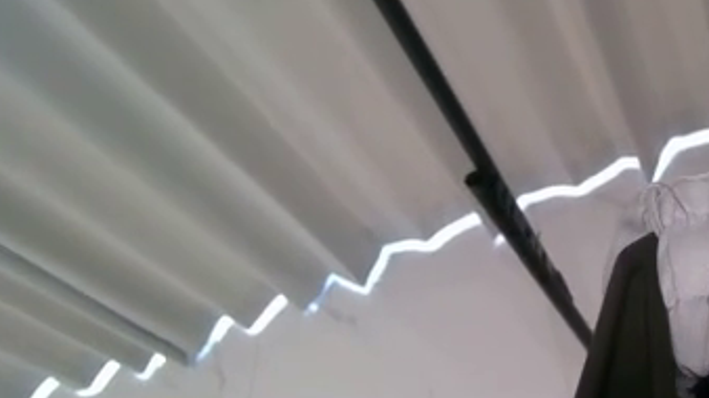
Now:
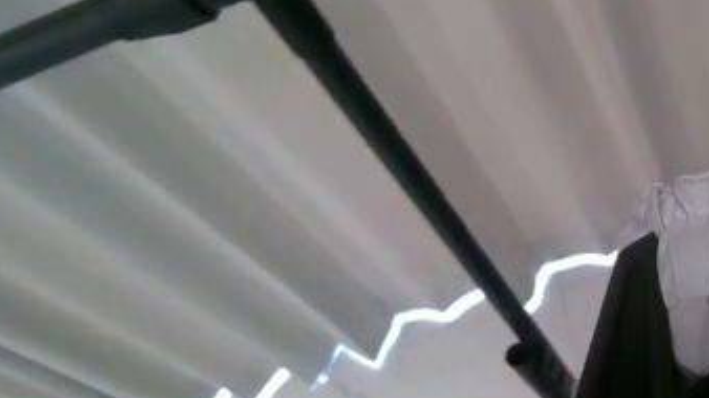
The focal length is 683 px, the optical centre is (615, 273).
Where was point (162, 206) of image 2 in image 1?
[174, 125]
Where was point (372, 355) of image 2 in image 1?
[362, 282]
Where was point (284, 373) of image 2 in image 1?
[281, 300]
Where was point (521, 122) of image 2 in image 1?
[495, 54]
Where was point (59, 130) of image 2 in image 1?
[86, 48]
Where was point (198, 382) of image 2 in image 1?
[201, 306]
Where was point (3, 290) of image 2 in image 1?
[28, 204]
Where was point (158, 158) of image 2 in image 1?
[171, 78]
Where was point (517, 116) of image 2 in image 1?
[491, 48]
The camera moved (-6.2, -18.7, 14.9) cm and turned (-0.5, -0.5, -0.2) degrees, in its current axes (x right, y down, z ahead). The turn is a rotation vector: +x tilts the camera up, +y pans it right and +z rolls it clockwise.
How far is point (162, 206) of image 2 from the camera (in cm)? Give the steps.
Match in image 1: (174, 125)
Lens distortion: too large to triangulate
Depth by eye ≈ 116.8 cm
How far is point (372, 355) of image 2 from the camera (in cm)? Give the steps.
Match in image 1: (362, 282)
Lens distortion: small
Corrected for the turn = (362, 282) rotated by (0.5, 0.5, 0.2) degrees = (369, 275)
Parallax in y = 275 - 355 = -80 px
Pixels from centre = 275 - 273 = 2 px
Depth = (focal length · move down - pixels from centre · move ahead) / parallax = (683 · (-18.7) - 2 · 14.9) / (-80) = (-12772.1 - 29.8) / (-80) = -12801.9 / (-80) = 160.0 cm
